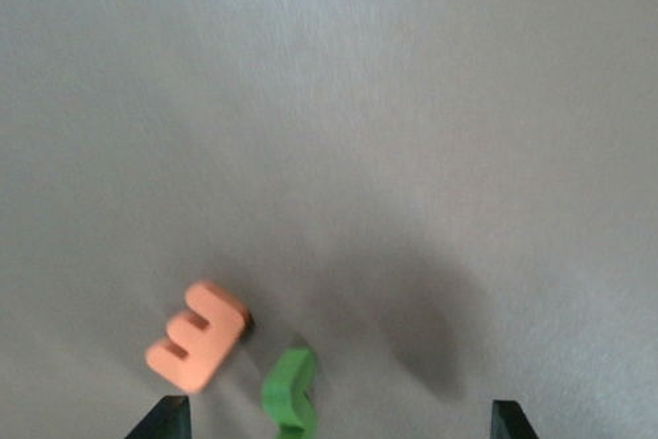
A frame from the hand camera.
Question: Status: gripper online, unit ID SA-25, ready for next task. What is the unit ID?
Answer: SA-25

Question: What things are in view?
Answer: An orange letter, a green curved piece, dark gripper tips, a grey surface

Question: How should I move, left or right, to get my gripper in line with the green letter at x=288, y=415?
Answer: Left.

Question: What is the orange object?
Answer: It is a chunky toy letter that looks like an E.

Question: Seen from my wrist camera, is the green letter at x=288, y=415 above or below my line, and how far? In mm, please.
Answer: Up by 12 millimeters.

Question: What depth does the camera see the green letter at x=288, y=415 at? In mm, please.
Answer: 143 millimeters.

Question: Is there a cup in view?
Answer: No, there is no cup in view.

